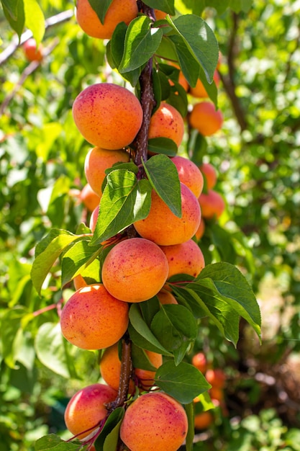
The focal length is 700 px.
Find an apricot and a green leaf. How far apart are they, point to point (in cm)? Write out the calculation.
Apricot: at (107, 115), depth ≈ 50.0 cm
Green leaf: at (121, 204), depth ≈ 46.0 cm
Difference in the image plane ≈ 6.6 cm
Depth difference = 50.0 − 46.0 = 4.0 cm
Straight-line distance = √(difference in the image plane² + depth difference²) = √(6.6² + 4.0²) = 7.7 cm
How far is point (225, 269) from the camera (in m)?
0.487
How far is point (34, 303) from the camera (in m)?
0.707
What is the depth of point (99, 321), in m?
0.473
